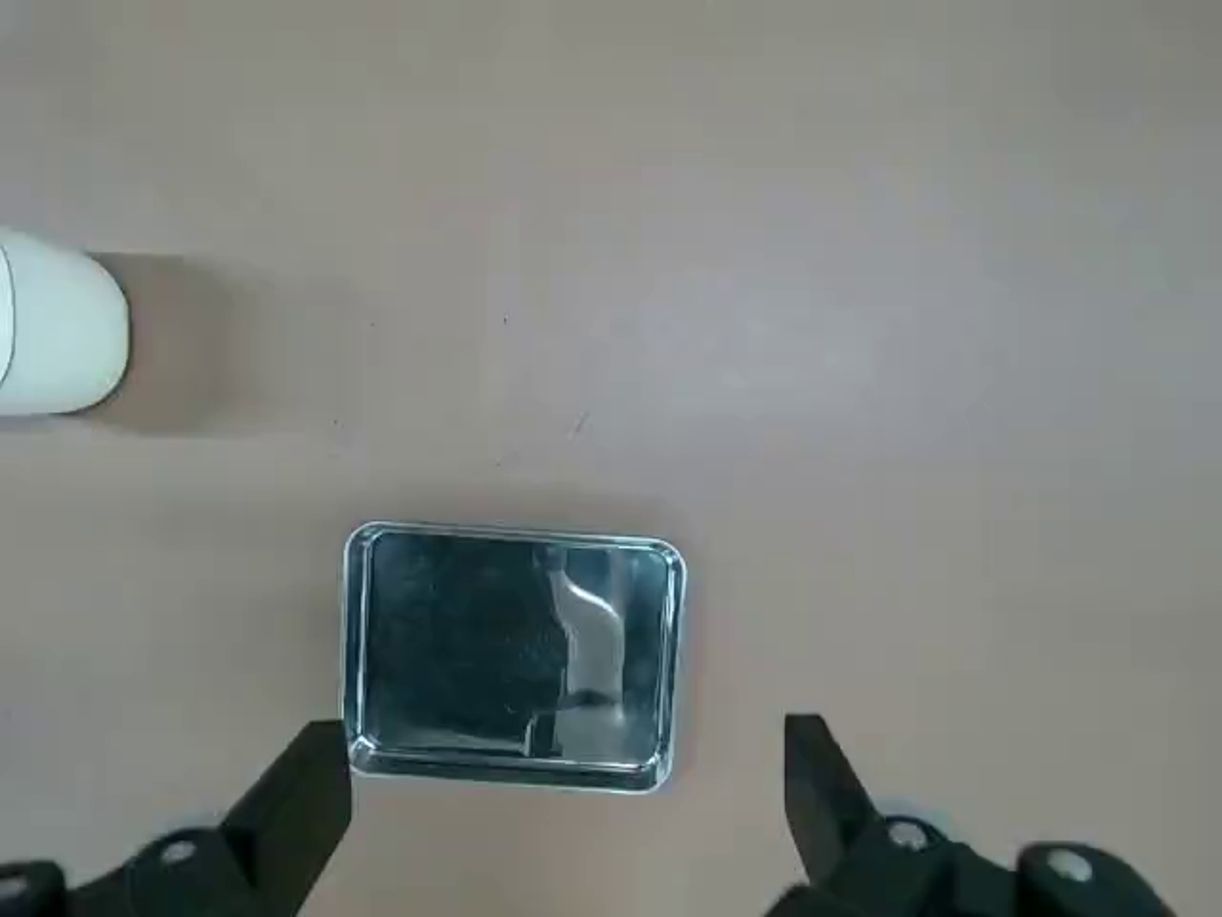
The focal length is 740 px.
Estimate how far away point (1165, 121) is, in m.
0.557
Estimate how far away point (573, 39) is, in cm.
56.0
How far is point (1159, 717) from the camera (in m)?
0.586
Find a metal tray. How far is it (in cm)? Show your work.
Position in the image: (510, 654)
Edge pixels: (344, 645), (676, 667)
Apparent size = √((676 - 344)² + (667 - 645)²) = 333 px
True size ≈ 26.2 cm
Distance = focal length × true size / apparent size = 740 × 26.2 / 333 = 58.2 cm
